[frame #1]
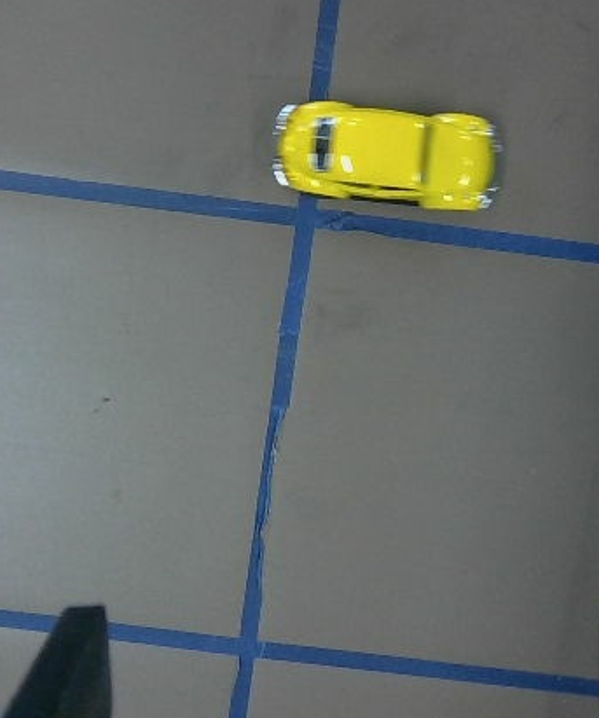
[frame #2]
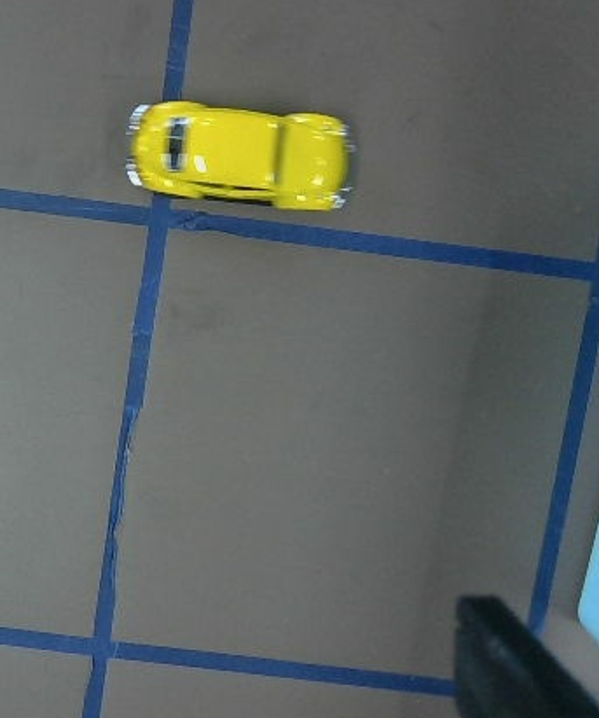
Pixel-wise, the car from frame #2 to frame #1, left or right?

right

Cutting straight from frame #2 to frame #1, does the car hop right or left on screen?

right

